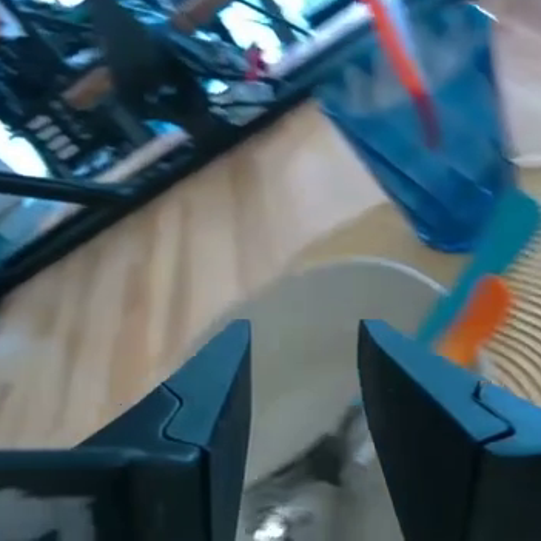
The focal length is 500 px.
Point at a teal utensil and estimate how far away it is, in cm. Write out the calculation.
Location: (507, 235)
Edges: (443, 333), (529, 196)
Apparent size = sqrt((529 - 443)**2 + (333 - 196)**2) = 162 px
True size ~ 5.9 cm
Distance from the camera = focal length * true size / apparent size = 500 * 5.9 / 162 = 18.2 cm
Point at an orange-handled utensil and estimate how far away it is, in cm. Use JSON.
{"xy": [480, 318], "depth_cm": 17.9}
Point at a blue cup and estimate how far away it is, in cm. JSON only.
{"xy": [446, 179], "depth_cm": 25.6}
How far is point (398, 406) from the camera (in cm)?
8.4
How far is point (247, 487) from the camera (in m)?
0.265
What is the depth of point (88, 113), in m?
1.662
